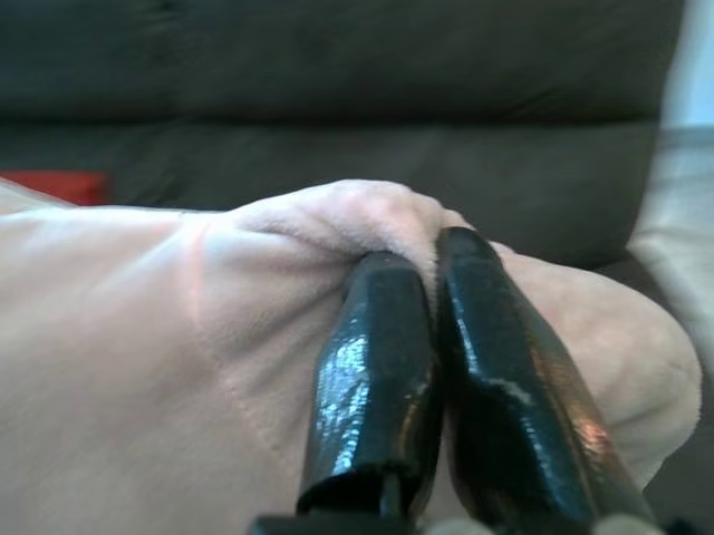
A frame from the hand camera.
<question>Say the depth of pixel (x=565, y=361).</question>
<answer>61 millimeters.</answer>
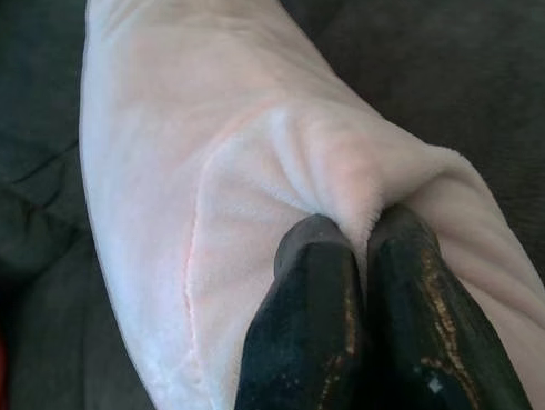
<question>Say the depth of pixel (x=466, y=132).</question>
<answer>284 millimeters.</answer>
